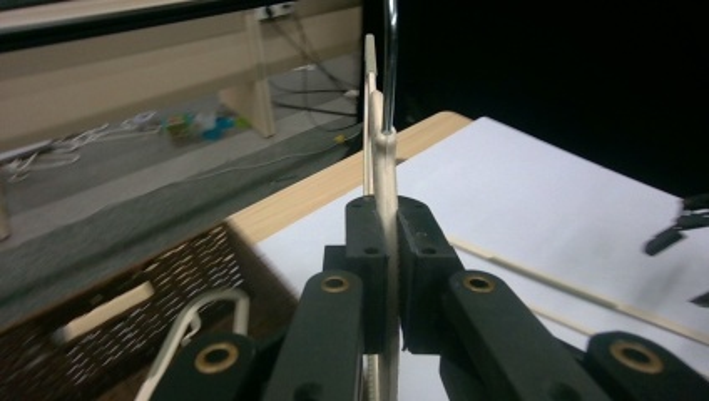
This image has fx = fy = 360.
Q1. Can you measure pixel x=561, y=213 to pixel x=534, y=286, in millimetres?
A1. ~158 mm

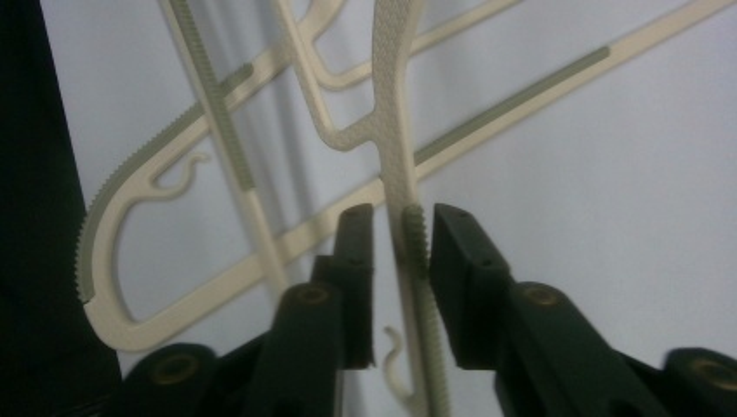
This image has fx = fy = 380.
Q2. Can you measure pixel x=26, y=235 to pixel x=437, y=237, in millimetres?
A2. ~165 mm

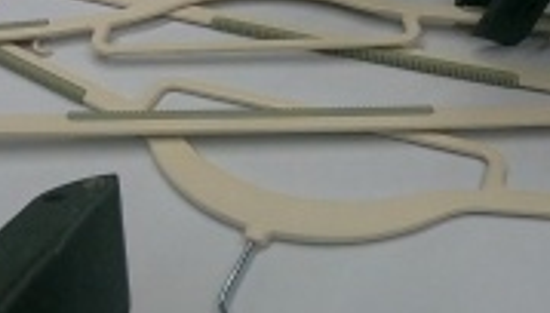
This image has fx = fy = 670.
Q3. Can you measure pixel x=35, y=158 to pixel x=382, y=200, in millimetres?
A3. ~139 mm

